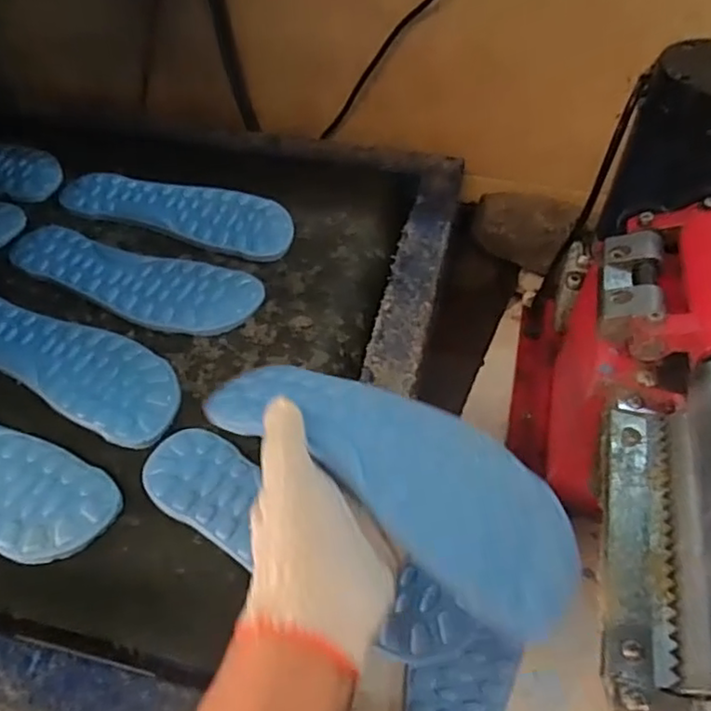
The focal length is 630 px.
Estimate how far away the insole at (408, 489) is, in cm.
36.5
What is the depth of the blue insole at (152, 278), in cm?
58.6
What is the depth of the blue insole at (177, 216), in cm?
64.5
